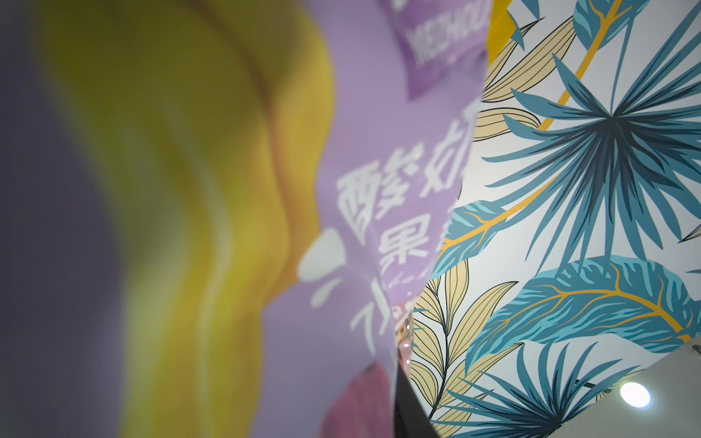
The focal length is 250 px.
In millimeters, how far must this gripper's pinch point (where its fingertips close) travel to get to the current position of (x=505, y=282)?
634

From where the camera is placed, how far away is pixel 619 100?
1.556 ft

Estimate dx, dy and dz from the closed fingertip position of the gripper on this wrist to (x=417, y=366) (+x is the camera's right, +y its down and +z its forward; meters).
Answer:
(0.201, 0.335, 0.578)

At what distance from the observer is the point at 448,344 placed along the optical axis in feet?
2.121

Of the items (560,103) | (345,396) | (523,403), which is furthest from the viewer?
(523,403)

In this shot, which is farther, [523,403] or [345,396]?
[523,403]

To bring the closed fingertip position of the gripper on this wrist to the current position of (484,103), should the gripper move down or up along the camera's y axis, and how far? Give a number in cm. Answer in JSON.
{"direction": "up", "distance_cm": 26.5}

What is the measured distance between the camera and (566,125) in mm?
496

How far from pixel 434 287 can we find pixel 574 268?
312 millimetres

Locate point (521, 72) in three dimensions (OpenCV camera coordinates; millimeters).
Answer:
(349, -263, 484)

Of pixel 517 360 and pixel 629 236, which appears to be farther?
pixel 517 360

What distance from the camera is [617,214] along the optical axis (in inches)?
20.55

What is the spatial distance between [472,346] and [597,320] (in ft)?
0.933

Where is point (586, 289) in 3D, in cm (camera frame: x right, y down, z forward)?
(56.2, 16.1, 56.8)

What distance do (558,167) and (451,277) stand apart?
314 millimetres

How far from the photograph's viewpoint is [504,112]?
504 mm

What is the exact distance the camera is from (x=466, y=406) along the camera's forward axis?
2.242 feet

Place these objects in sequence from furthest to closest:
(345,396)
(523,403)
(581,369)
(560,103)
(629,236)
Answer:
(523,403) → (581,369) → (629,236) → (560,103) → (345,396)

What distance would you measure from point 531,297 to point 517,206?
0.710 feet

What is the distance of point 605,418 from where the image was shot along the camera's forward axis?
631 millimetres

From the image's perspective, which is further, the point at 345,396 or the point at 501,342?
the point at 501,342

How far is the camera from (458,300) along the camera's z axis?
2.020 ft

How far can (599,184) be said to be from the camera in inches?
20.21

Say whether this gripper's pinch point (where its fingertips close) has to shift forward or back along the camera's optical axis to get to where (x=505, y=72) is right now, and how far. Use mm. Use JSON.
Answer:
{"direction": "forward", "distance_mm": 392}

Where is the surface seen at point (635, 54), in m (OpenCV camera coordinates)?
(0.539, -0.277, 0.454)

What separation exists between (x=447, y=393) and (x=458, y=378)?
55mm
